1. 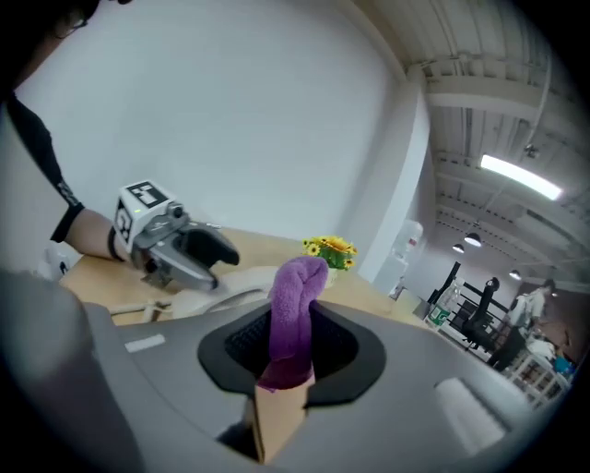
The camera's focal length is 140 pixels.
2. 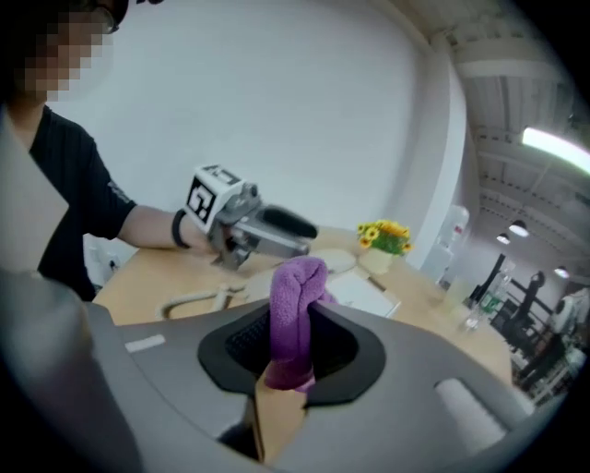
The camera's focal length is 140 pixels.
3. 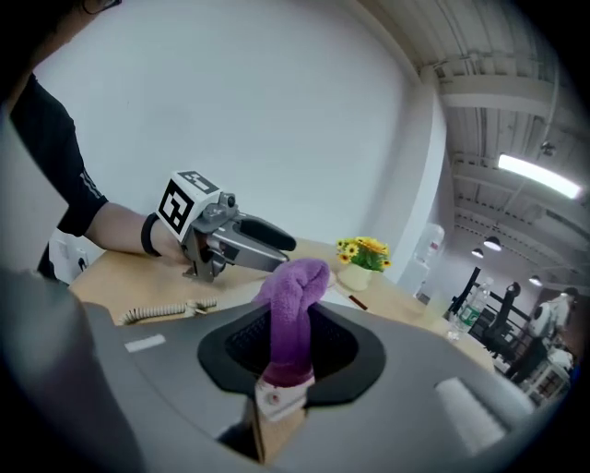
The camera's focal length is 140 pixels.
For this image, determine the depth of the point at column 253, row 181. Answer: Somewhere near 60.1 centimeters.
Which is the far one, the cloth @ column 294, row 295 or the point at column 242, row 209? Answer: The point at column 242, row 209 is further away.
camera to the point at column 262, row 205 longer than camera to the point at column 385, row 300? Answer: Yes
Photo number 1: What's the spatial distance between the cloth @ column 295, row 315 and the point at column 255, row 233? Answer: 67.6 centimeters
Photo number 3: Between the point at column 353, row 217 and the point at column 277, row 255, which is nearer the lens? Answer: The point at column 277, row 255, I think.
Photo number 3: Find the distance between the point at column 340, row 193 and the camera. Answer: I'd estimate 82.9 centimeters.
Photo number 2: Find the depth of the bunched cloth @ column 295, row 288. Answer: About 8.6 centimeters from the camera.
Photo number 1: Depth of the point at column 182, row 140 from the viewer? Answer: Depth: 41.1 centimeters.
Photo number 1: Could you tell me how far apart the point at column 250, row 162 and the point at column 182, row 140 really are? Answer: Somewhere around 31.8 centimeters.
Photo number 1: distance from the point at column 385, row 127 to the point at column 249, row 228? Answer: My estimate is 142.9 centimeters.
